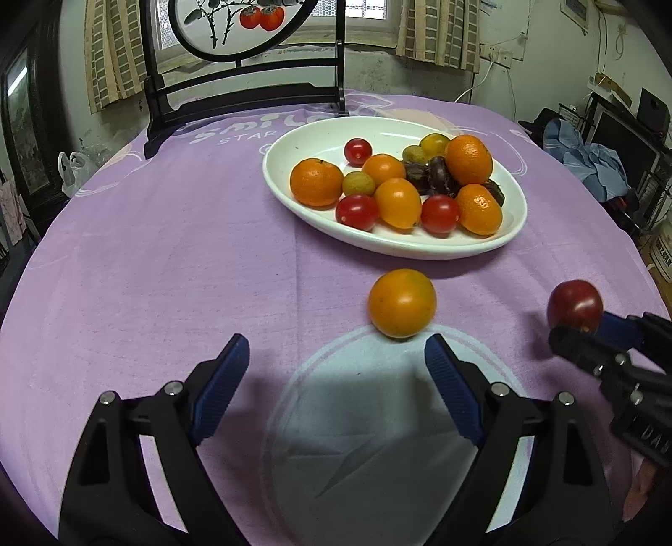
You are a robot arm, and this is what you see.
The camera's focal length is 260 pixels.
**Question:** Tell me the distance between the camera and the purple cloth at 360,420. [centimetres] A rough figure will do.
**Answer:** Estimated at 11 cm.

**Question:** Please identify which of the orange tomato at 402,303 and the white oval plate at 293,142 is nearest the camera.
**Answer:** It's the orange tomato.

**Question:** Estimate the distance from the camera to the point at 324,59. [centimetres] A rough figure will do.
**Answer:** I'd say 32 cm.

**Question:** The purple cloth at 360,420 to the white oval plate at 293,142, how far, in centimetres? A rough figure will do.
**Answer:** About 27 cm apart.

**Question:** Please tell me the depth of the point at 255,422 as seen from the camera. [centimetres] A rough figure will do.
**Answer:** 11 cm.

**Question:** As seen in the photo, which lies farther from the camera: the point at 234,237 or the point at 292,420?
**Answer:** The point at 234,237 is the farther one.

